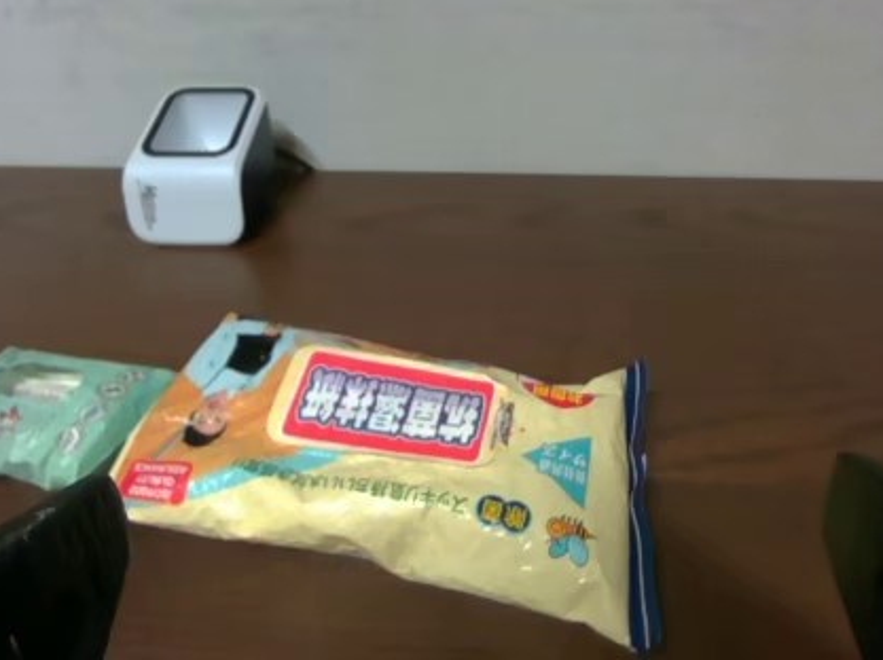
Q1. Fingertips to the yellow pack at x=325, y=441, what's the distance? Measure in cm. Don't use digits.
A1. nineteen centimetres

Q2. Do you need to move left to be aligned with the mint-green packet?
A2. yes

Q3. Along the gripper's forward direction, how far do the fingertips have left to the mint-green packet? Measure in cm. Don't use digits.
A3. eighteen centimetres

